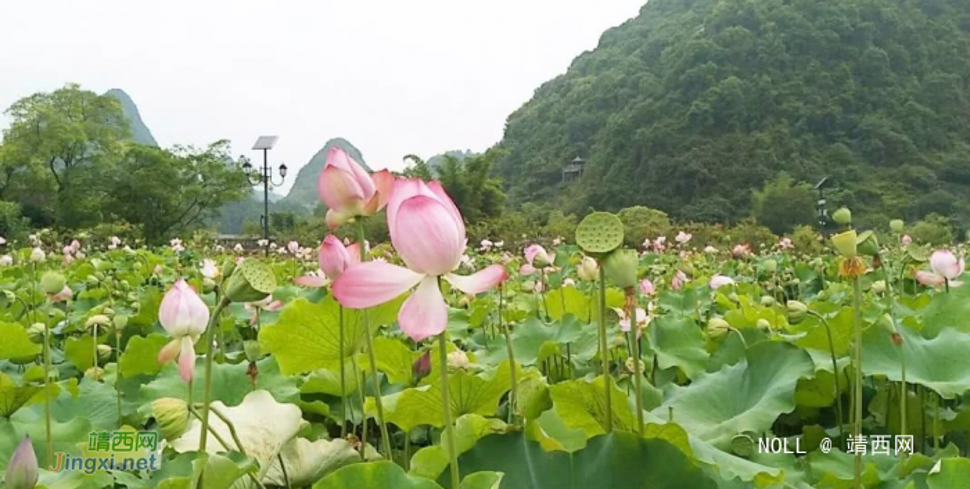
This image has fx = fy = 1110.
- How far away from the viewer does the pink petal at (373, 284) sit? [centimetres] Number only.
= 142.7
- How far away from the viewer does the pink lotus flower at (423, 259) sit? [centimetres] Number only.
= 145.5
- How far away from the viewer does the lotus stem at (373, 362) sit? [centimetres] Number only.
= 177.3
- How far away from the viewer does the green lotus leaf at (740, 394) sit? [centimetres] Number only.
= 237.3
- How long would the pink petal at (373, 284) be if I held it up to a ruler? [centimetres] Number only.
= 11.4
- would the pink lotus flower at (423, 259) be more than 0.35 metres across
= no
